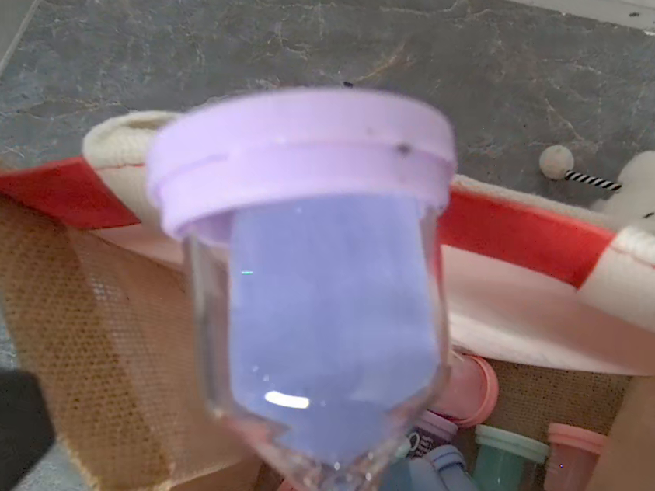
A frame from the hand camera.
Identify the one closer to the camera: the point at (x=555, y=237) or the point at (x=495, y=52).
The point at (x=555, y=237)
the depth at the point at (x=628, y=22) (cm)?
38.5 cm
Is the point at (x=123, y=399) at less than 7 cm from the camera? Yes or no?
No
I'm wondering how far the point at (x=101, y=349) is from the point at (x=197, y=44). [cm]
36.4 cm
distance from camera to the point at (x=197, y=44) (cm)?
47.6 cm
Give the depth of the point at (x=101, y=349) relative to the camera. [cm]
16.2 cm
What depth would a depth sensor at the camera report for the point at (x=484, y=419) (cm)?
29.5 cm
